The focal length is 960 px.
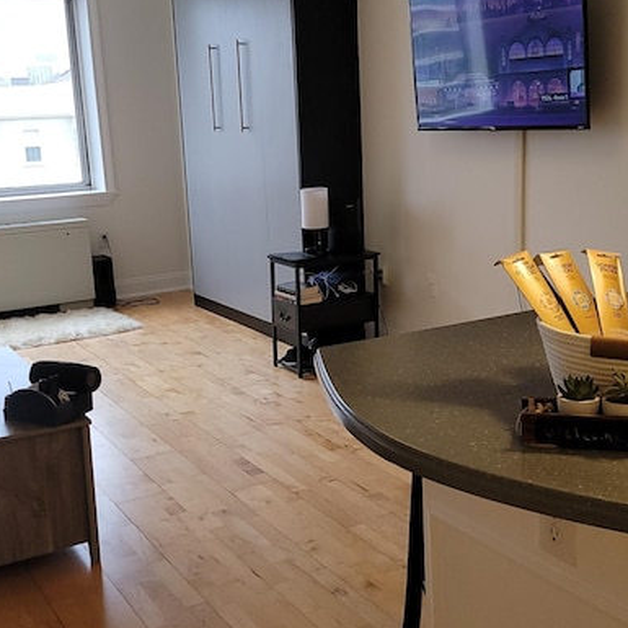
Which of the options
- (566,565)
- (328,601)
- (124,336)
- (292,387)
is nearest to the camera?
(566,565)

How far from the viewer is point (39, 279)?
260 inches

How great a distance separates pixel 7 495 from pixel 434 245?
263cm

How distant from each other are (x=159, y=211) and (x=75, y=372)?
439 cm

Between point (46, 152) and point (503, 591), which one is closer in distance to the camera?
point (503, 591)

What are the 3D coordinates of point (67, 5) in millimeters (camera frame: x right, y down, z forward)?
(-1740, -2178, 6780)

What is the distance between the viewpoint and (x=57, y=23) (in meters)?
6.79

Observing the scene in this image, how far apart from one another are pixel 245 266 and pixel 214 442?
2.06m

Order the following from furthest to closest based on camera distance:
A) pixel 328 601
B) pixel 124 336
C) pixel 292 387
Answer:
pixel 124 336, pixel 292 387, pixel 328 601

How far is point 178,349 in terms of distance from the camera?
18.3 feet

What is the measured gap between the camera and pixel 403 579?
2782 mm

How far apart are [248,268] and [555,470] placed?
4.63 meters

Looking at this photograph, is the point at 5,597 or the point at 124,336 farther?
the point at 124,336

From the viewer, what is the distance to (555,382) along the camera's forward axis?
1.57 metres

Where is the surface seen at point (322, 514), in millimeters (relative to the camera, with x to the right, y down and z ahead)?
(28, 681, 3272)

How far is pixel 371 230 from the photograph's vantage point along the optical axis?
5.33 metres

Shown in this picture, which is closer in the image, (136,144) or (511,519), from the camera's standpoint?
(511,519)

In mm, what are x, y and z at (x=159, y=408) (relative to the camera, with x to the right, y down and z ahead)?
(-727, 444, 4523)

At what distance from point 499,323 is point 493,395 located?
1.70 ft

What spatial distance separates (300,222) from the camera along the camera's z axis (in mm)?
5105

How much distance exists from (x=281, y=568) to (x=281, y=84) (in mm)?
3027

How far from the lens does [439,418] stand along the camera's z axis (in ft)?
5.13

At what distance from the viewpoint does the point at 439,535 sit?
5.85 ft
